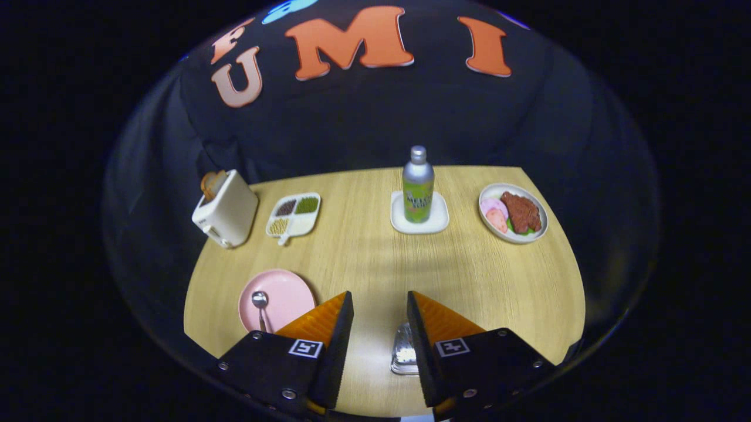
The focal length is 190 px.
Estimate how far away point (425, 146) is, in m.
0.59
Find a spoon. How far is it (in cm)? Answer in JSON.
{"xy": [259, 299], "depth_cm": 32.6}
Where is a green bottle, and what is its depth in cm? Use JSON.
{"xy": [418, 174], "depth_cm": 32.5}
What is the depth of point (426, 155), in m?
0.62
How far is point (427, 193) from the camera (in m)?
0.36
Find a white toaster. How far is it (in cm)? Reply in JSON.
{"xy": [223, 217], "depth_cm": 38.0}
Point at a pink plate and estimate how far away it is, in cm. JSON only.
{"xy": [283, 285], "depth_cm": 35.8}
